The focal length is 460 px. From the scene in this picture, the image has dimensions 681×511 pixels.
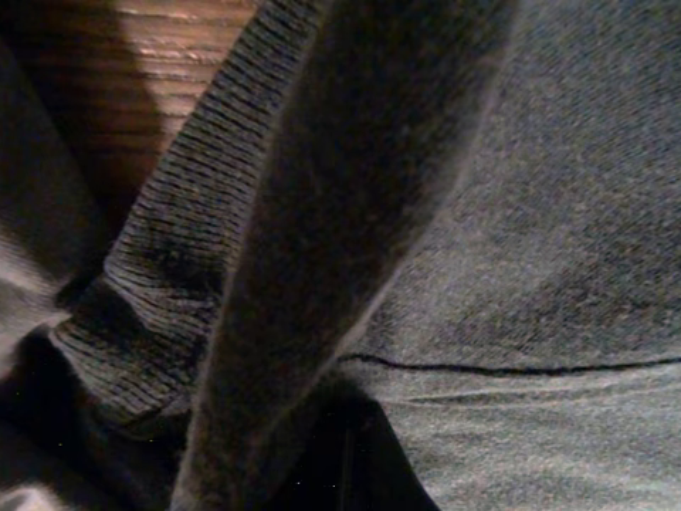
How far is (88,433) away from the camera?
76 millimetres

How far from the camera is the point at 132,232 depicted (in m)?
0.070

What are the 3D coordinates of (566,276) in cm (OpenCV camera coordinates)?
(4.0, 0.4, 8.0)

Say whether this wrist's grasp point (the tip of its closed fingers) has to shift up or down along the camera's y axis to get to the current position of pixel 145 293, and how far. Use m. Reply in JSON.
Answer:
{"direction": "up", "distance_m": 0.028}

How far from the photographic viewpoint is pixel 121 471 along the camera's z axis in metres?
0.076

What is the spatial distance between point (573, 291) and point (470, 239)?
0.075 feet

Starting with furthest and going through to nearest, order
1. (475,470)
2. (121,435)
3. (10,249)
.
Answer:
(475,470) > (121,435) > (10,249)

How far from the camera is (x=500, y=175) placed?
2.84 inches

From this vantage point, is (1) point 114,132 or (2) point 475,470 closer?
(1) point 114,132

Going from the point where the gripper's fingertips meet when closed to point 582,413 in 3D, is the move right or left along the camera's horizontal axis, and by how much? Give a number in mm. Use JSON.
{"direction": "right", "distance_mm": 50}

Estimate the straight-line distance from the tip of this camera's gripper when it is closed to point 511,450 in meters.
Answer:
0.038

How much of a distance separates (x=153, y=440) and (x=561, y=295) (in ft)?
0.252

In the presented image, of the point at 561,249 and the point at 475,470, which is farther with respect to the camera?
the point at 475,470

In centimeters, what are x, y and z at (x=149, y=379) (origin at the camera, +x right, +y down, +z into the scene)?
(-3.1, 2.0, 7.6)

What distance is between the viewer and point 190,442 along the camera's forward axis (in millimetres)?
81

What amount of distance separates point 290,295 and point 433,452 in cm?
5.3

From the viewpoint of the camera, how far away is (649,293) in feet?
0.272

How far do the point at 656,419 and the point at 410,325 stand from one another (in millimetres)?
67

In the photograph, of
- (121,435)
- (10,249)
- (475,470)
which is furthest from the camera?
(475,470)

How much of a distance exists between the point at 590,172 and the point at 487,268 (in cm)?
2.2

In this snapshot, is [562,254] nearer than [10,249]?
No

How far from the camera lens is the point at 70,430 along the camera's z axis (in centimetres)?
7.5

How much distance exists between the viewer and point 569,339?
0.279ft

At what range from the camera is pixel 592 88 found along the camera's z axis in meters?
0.064

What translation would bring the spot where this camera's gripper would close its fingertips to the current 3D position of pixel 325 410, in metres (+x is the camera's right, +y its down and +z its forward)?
(-0.006, -0.004, -0.006)

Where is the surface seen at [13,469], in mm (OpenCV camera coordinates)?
(-45, 29, 65)
